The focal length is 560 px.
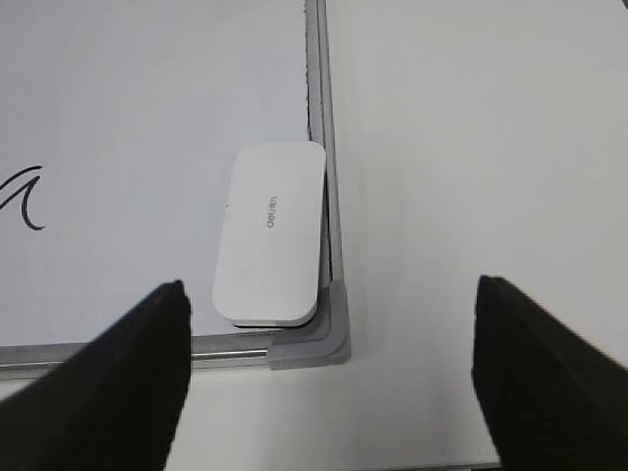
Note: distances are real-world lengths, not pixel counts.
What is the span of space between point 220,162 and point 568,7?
35.8 cm

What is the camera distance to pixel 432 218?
0.39 metres

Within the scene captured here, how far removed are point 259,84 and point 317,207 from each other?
0.16 m

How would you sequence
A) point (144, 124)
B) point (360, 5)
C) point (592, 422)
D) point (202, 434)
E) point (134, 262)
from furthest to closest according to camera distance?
point (360, 5), point (144, 124), point (134, 262), point (202, 434), point (592, 422)

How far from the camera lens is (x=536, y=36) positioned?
0.49 meters

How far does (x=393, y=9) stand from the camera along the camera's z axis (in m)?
0.52

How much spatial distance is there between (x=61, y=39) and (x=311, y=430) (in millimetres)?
417

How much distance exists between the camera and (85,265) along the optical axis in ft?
1.26

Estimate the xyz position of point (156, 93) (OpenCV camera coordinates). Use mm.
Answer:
(-133, -120, 471)

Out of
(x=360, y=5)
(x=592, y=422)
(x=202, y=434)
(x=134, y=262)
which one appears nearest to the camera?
(x=592, y=422)

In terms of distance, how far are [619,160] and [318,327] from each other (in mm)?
261

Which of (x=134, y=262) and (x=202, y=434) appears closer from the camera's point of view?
(x=202, y=434)

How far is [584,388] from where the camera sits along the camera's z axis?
76mm

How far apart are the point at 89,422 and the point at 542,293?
0.33 metres

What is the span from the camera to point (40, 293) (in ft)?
1.23

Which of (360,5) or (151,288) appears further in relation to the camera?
(360,5)

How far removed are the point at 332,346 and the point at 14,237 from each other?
238mm

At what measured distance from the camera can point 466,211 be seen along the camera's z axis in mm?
394

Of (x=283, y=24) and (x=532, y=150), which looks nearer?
(x=532, y=150)

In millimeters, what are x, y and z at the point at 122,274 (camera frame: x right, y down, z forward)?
(-127, 25, 379)

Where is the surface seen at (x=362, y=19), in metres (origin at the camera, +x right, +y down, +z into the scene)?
(0.046, -0.203, 0.513)

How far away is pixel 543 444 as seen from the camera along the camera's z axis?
86 millimetres

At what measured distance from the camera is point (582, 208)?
389 millimetres
